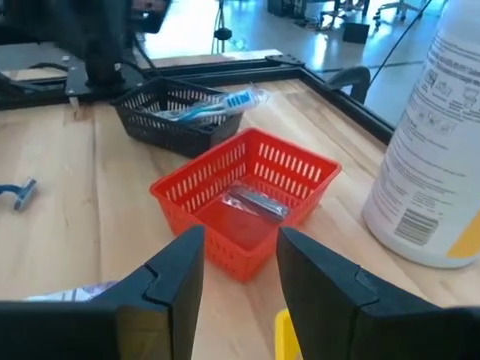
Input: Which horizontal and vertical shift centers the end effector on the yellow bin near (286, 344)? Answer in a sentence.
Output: To face the yellow bin near (286, 344) head-on, the hand should translate 30 mm to the right and 97 mm down.
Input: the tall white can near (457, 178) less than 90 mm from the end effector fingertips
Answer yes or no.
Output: No.
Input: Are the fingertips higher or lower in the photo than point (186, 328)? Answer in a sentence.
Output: The fingertips are higher in the photo.
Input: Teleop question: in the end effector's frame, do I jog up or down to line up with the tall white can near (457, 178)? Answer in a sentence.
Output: In the gripper's own frame, pointing straight at the tall white can near (457, 178) requires the gripper to move down.
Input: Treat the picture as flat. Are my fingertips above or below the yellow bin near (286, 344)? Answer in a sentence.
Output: The fingertips appear above the yellow bin near (286, 344) in the picture.
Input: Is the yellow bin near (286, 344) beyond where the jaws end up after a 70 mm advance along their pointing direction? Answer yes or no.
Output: No.
